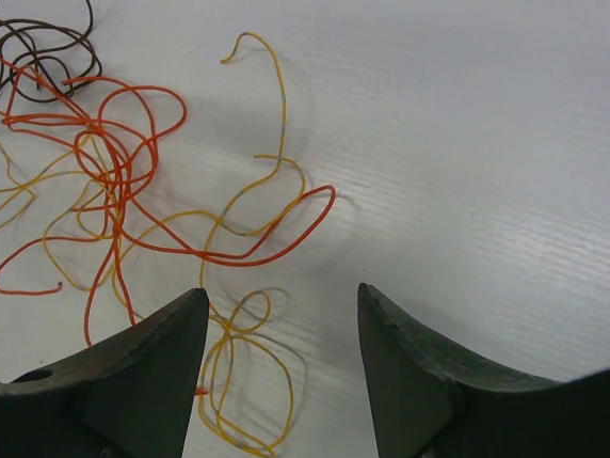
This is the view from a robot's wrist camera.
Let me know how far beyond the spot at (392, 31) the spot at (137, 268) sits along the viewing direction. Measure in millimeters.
35 mm
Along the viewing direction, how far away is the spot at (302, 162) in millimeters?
208 mm
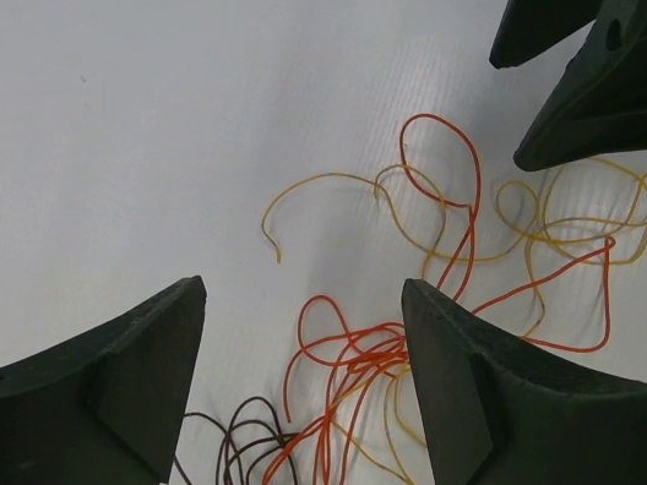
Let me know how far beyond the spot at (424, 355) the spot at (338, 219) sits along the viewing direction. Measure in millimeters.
154 mm
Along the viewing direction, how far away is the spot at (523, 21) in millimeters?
201 mm
